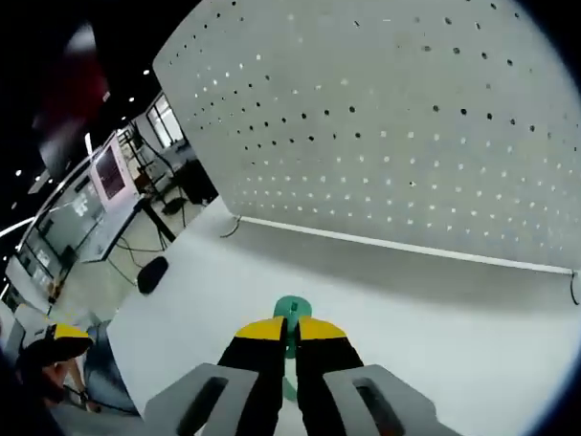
In camera coordinates, the green plastic hook located at 290,310 has a depth of 12.0 cm.
In camera coordinates, point 250,190 has a depth of 33.2 cm.
In camera coordinates, point 367,96 has a depth of 14.2 cm.
In camera coordinates, point 153,235 has a depth of 239.6 cm.
In camera coordinates, point 347,121 has a depth of 17.0 cm.
In camera coordinates, point 402,71 has a depth of 10.9 cm.
The camera sees point 163,206 at a depth of 305.4 cm.
